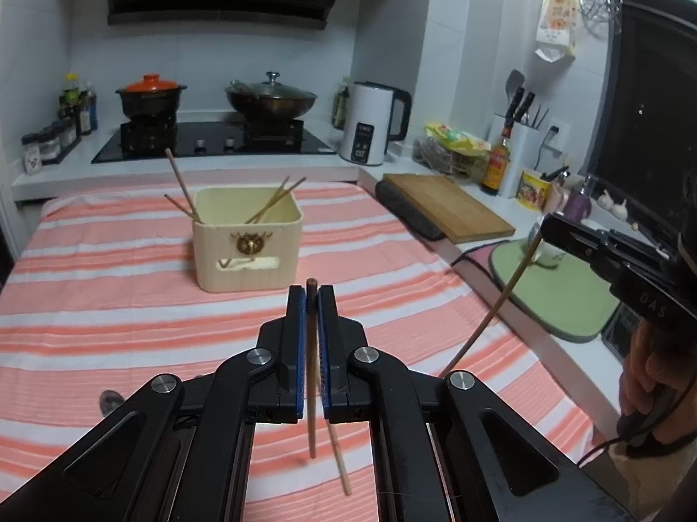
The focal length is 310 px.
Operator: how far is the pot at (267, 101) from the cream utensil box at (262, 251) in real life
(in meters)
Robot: 0.608 m.
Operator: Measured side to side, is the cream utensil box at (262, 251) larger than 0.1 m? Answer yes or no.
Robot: Yes.
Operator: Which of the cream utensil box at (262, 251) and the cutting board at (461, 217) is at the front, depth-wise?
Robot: The cream utensil box.
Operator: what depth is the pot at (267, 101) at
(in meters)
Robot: 0.895 m.
